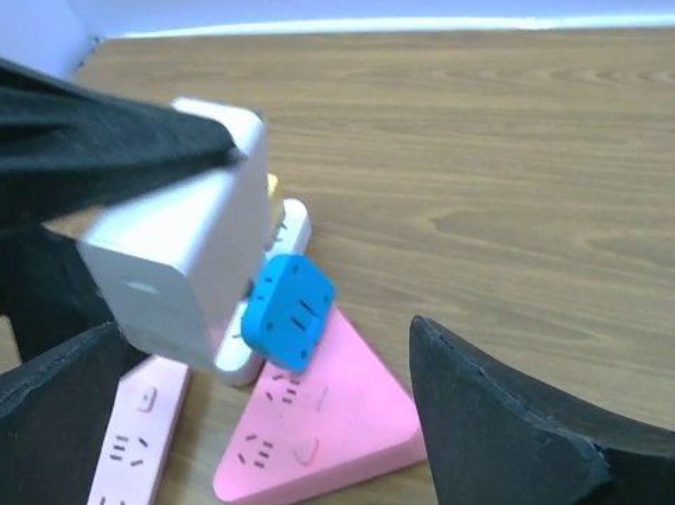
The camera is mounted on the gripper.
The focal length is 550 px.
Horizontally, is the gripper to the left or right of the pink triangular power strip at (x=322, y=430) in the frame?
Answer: Left
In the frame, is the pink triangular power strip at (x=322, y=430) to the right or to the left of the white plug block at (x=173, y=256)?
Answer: Right
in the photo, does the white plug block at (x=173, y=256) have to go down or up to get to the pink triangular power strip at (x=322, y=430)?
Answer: Down
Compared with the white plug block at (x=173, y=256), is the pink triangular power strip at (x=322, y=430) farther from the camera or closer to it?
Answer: Farther
